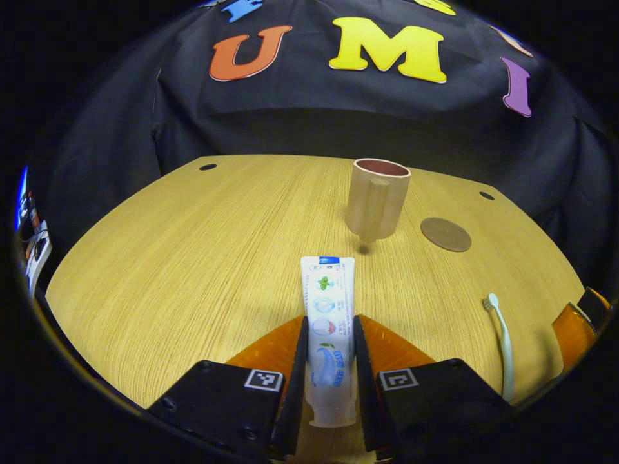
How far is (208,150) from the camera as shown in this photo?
1.958 feet

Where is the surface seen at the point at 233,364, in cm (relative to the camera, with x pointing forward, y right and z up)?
(7.7, -4.0, -7.3)

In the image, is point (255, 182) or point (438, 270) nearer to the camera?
point (438, 270)

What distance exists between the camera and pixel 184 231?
26.0cm

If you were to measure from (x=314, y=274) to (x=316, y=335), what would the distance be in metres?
0.046

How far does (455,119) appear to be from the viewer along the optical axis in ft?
1.277

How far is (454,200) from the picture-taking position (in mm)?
358

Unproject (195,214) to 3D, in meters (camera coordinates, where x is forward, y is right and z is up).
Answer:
(0.296, -0.184, 0.033)

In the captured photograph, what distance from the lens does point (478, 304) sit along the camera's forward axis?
155 mm

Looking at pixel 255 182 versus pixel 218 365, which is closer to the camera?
pixel 218 365

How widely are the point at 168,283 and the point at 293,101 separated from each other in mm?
564

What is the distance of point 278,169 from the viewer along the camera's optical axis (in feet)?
1.507

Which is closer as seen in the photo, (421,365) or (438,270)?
(421,365)

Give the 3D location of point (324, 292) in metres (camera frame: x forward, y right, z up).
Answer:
(0.126, 0.009, -0.044)

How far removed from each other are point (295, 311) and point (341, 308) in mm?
59

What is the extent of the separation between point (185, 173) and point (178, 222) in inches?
10.82

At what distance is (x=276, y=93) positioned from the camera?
459 mm

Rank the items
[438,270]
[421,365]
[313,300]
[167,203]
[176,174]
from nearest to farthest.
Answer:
[421,365]
[313,300]
[438,270]
[167,203]
[176,174]

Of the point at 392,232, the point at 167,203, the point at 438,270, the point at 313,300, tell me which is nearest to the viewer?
the point at 313,300

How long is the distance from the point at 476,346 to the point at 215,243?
317mm

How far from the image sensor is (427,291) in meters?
0.178

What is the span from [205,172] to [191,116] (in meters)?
0.309

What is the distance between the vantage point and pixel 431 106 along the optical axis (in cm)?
38.9
